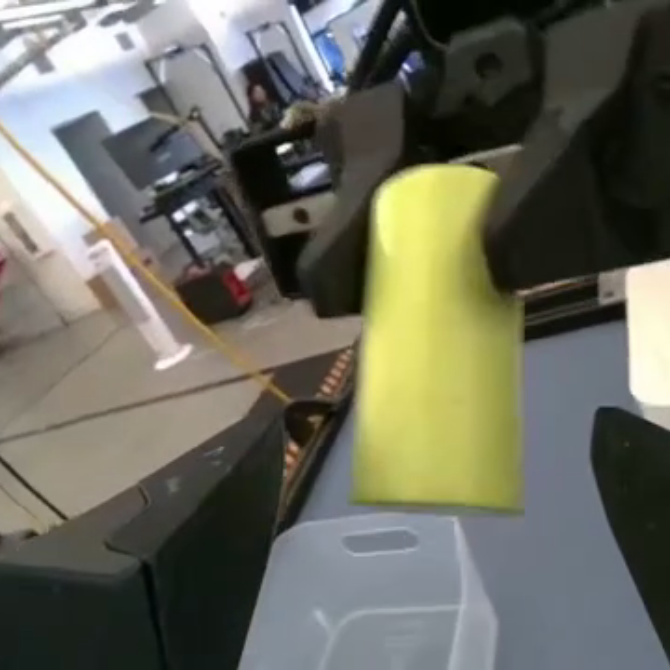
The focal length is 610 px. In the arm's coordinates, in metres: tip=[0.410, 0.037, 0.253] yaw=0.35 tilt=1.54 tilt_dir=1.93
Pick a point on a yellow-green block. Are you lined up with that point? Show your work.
Yellow-green block: at (440, 350)
Spot straight below the gripper: (436, 446)
Offset right in the picture: about 0.008 m
Offset up in the picture: about -0.007 m (measured in the arm's xy plane; from this camera angle, the point appears above the landing spot)
Picture right, in the arm's axes = (cos(yaw), sin(yaw)) = (cos(0.35), sin(0.35)) = (0.939, 0.343)
Picture up, in the arm's axes = (-sin(yaw), cos(yaw)) = (-0.343, 0.939)
Move = offset right * picture right + offset up * picture up = 0.008 * (0.939, 0.343) + (-0.007) * (-0.343, 0.939) = (0.010, -0.004) m
New position = tip + move = (0.410, 0.037) + (0.010, -0.004) = (0.420, 0.033) m
Distance to move = sqrt(0.010^2 + (-0.004)^2) = 0.011 m
Lined up (within 0.02 m)? 0.011 < 0.02, so yes
